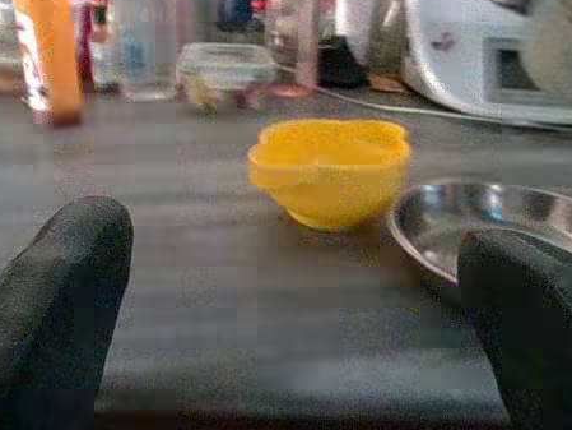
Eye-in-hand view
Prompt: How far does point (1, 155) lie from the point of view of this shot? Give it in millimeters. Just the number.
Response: 456

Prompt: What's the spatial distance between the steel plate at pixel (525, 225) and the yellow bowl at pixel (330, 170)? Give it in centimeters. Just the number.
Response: 14.9

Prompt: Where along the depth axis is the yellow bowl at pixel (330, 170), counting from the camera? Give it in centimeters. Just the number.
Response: 31.3

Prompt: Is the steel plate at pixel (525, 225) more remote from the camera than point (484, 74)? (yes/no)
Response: no

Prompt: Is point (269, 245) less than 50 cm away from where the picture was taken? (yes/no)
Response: yes

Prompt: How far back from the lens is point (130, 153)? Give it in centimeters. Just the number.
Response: 47.6

